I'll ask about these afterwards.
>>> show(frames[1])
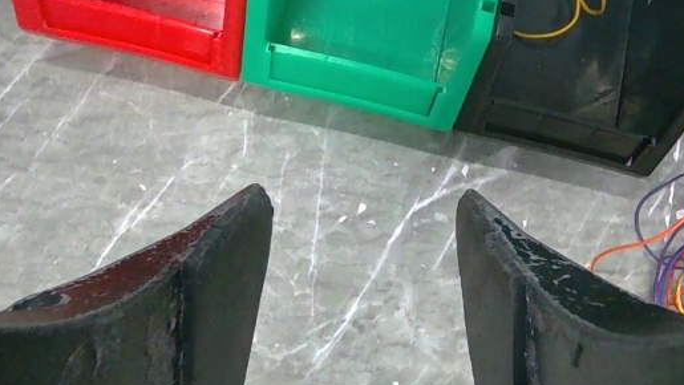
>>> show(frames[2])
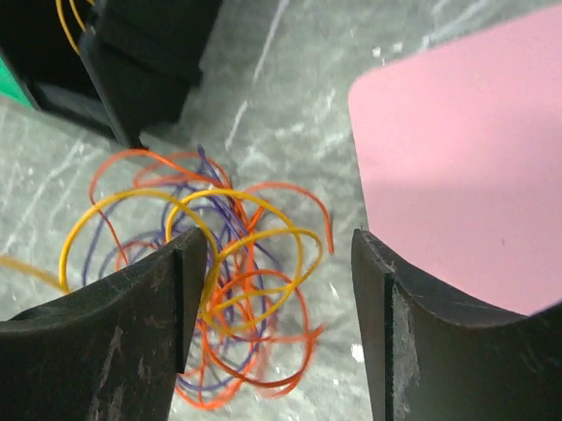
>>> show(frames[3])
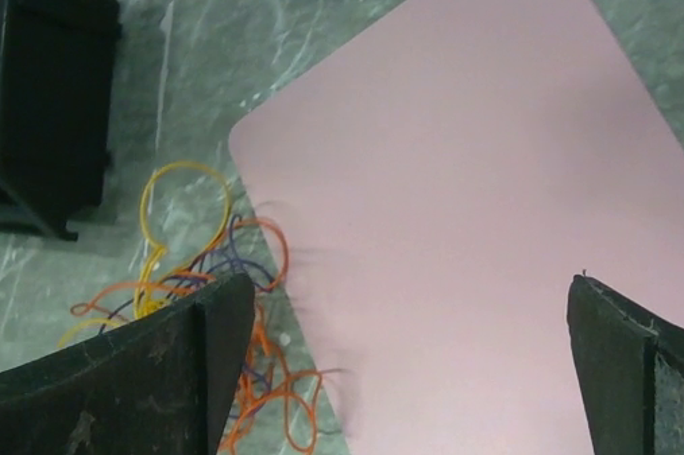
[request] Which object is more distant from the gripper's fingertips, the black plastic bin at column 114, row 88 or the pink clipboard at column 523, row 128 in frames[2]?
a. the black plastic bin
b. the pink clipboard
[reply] a
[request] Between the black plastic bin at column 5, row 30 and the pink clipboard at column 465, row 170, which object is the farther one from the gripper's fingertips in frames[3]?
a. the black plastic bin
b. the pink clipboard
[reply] a
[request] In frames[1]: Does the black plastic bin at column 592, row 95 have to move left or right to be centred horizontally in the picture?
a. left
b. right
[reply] a
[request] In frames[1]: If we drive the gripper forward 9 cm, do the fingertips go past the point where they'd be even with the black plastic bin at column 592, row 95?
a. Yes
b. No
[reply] b
